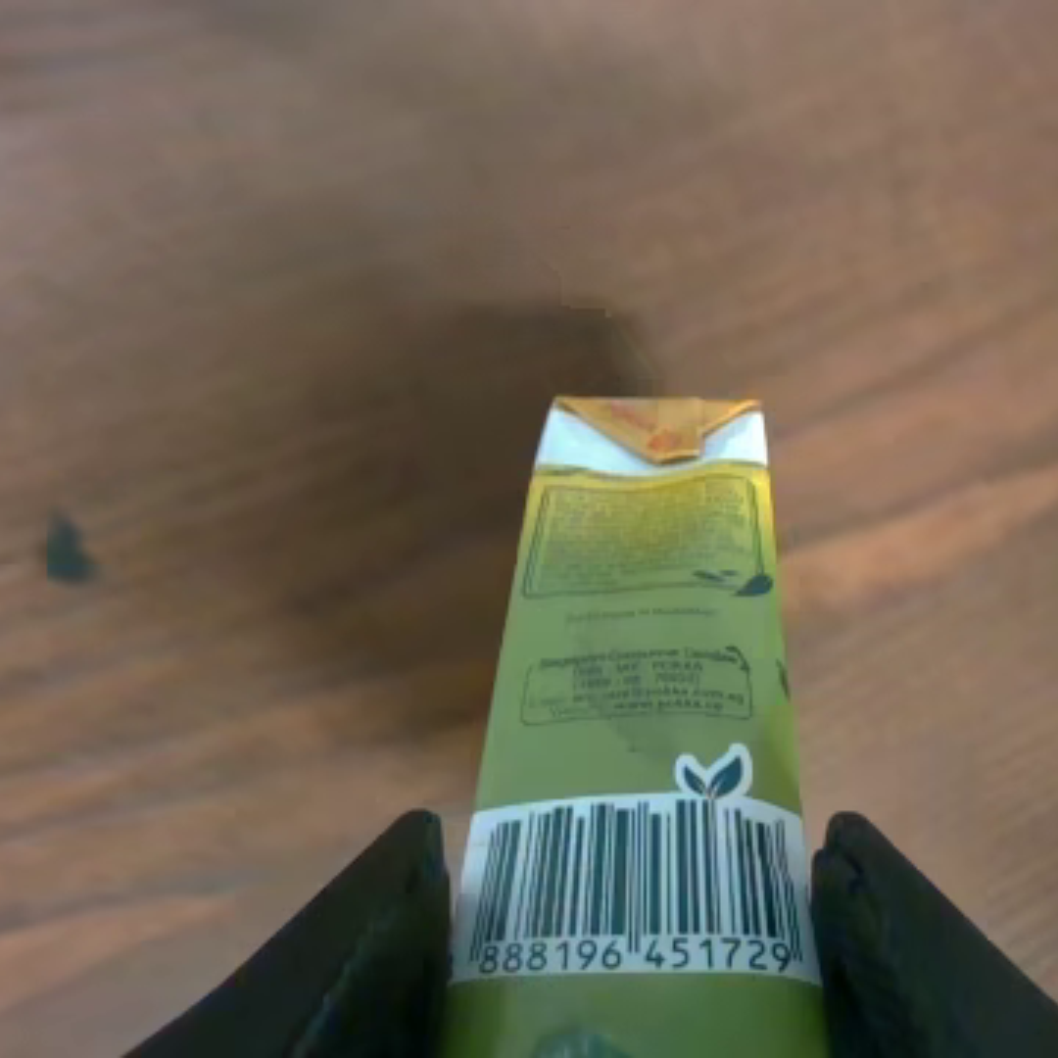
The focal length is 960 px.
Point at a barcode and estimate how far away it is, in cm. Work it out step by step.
Pixel: (615, 883)
Opposite edges: (634, 797), (634, 971)
Apparent size = 971 - 797 = 174 px
Real size ~ 1.7 cm
Depth = focal length * real size / apparent size = 960 * 1.7 / 174 = 9.4 cm
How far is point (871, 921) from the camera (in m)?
0.07
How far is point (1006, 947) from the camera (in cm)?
21.6
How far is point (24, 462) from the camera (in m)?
0.21
